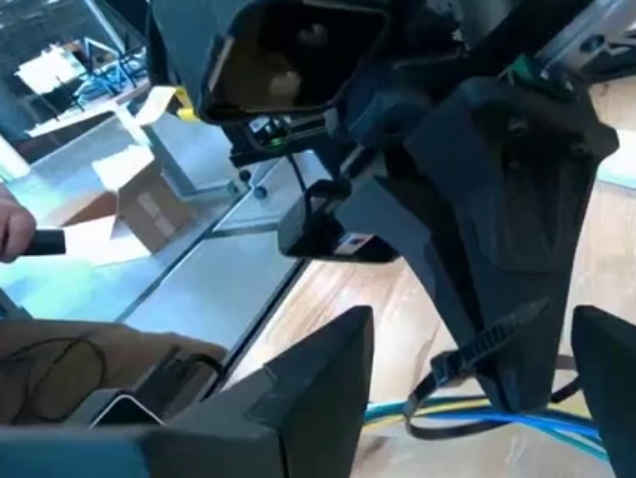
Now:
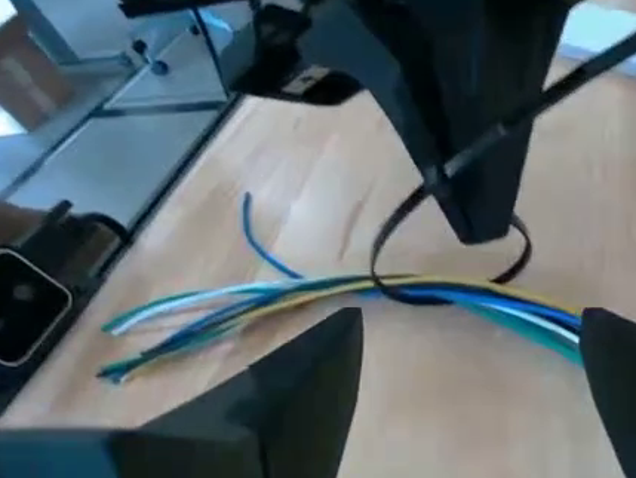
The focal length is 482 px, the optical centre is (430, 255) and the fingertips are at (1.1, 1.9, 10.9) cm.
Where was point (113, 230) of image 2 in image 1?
[212, 367]
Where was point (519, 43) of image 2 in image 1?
[545, 205]
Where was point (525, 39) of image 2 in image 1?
[552, 199]
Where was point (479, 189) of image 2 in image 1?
[511, 360]
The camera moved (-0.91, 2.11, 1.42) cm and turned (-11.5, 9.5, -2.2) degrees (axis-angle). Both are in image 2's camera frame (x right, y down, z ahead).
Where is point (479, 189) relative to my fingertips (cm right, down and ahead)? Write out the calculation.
In image 1: (511, 360)
Lens distortion: small
Without the rotation = (511, 360) rotated by (11.5, -9.5, 2.2) degrees = (427, 262)
Parallax in y = 262 - 189 = 73 px
Pixels from centre = 262 - 255 = 7 px
Depth = (focal length * move down - pixels from centre * move ahead) / parallax = (482 * 2.11 - 7 * 1.42) / 73 = (1017.02 - 9.94) / 73 = 1007.08 / 73 = 13.8 cm
Right of the camera = (x - centre x) * depth / focal length = (479 - 430) * 13.8 / 482 = 1.4 cm
Down from the camera = (y - centre y) * depth / focal length = (189 - 255) * 13.8 / 482 = -1.9 cm
Offset = (right, down, depth) - fingertips = (1.4, -1.9, 13.8) - (1.1, 1.9, 10.9) = (0.3, -3.8, 2.9) cm
Would closing now pinch that exact spot? no
